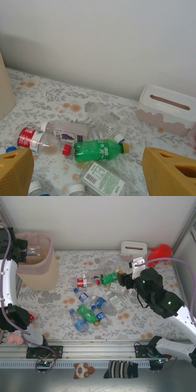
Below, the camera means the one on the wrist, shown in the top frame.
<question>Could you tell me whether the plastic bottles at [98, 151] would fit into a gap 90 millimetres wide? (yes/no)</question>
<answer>yes</answer>
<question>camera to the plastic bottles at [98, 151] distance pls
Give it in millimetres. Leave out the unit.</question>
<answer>446</answer>
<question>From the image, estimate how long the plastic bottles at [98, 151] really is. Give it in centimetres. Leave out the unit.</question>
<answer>15.7</answer>
